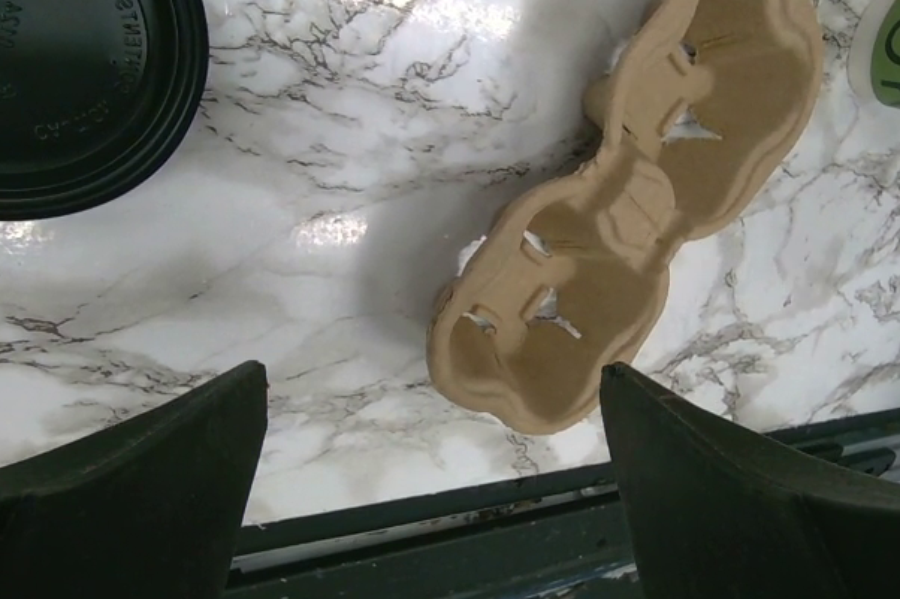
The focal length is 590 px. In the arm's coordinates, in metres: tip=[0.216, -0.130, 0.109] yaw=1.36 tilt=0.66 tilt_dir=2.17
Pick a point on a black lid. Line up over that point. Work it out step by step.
Black lid: at (93, 38)
Where the gripper would land: (324, 258)
Offset right in the image ≈ -0.062 m
Offset up in the image ≈ 0.079 m
Image right, in the arm's axes = (cos(yaw), sin(yaw)) = (cos(1.36), sin(1.36)) = (0.209, 0.978)
Image up, in the arm's axes = (-sin(yaw), cos(yaw)) = (-0.978, 0.209)
Move = offset right * image right + offset up * image up = -0.062 * (0.209, 0.978) + 0.079 * (-0.978, 0.209) = (-0.090, -0.044) m
Goal = tip + move = (0.216, -0.130) + (-0.090, -0.044) = (0.126, -0.174) m
Distance to move = sqrt((-0.090)^2 + (-0.044)^2) = 0.100 m
Already lined up (within 0.02 m)? 0.100 >= 0.02, so no
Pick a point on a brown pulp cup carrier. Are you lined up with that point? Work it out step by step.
Brown pulp cup carrier: at (728, 53)
Where the gripper would land: (324, 258)
Offset right in the image ≈ 0.180 m
Offset up in the image ≈ 0.073 m
Image right, in the arm's axes = (cos(yaw), sin(yaw)) = (cos(1.36), sin(1.36)) = (0.209, 0.978)
Image up, in the arm's axes = (-sin(yaw), cos(yaw)) = (-0.978, 0.209)
Move = offset right * image right + offset up * image up = 0.180 * (0.209, 0.978) + 0.073 * (-0.978, 0.209) = (-0.034, 0.191) m
Goal = tip + move = (0.216, -0.130) + (-0.034, 0.191) = (0.182, 0.061) m
Distance to move = sqrt((-0.034)^2 + 0.191^2) = 0.194 m
Lined up (within 0.02 m)? 0.194 >= 0.02, so no
